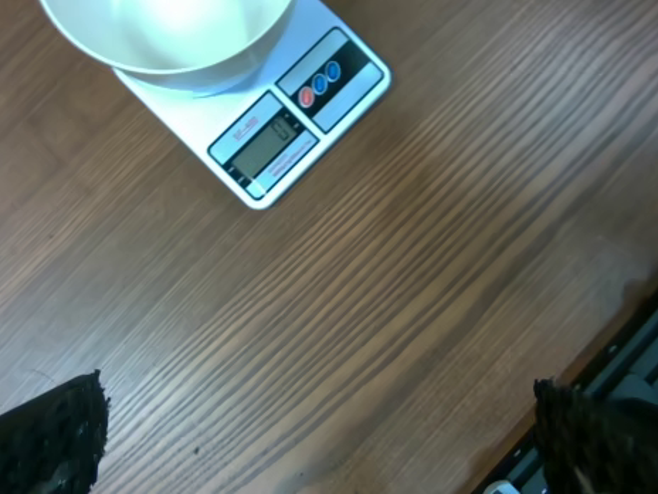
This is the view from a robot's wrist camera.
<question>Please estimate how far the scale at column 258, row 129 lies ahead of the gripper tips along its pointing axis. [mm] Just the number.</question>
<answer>277</answer>
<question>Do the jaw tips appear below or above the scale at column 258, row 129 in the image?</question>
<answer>below</answer>
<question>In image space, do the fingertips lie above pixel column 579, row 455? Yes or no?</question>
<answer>yes</answer>
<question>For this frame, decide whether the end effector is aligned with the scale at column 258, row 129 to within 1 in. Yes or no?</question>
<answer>no</answer>
